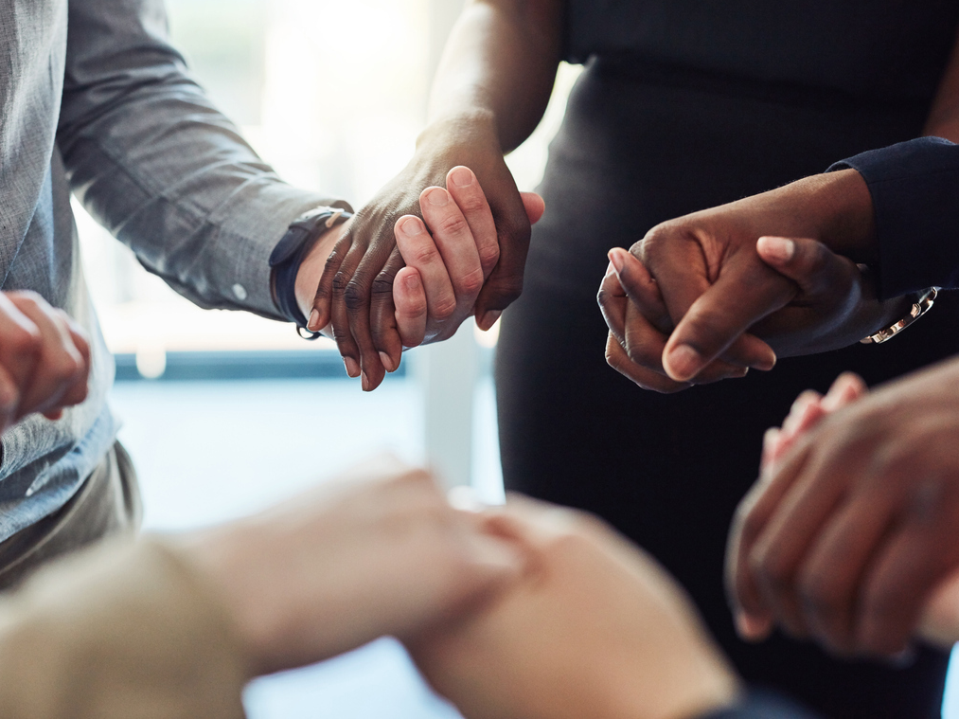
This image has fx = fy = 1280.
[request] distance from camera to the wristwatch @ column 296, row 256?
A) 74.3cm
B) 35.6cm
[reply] A
